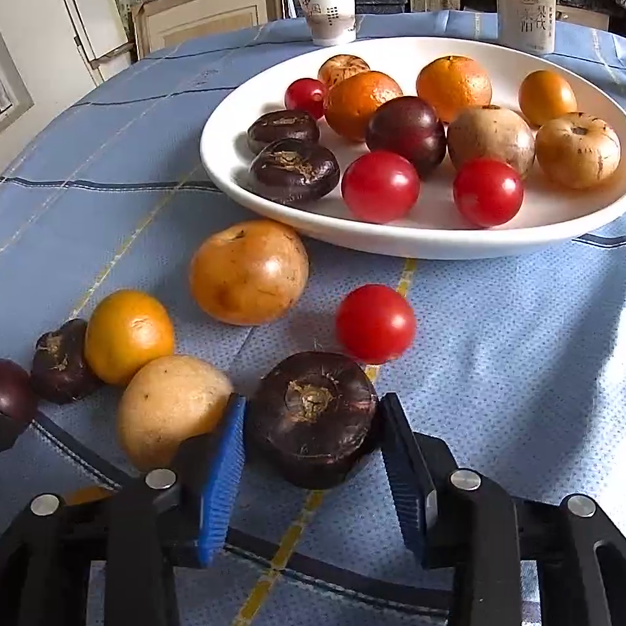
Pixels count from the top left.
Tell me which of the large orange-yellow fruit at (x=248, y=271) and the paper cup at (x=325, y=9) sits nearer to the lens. the large orange-yellow fruit
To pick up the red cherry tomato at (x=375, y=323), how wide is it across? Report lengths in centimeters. 2.7 centimetres
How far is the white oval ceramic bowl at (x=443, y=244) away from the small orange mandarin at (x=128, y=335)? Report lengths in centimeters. 11.4 centimetres
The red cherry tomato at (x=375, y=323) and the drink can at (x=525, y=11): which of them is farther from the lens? the drink can
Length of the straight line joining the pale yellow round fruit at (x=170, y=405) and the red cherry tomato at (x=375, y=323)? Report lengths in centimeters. 6.9 centimetres
